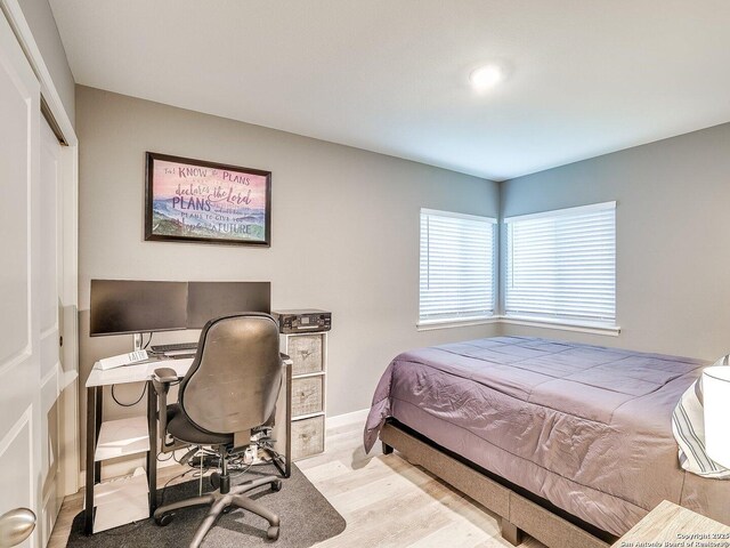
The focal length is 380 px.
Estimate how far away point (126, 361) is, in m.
2.236
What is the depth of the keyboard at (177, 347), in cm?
250.4
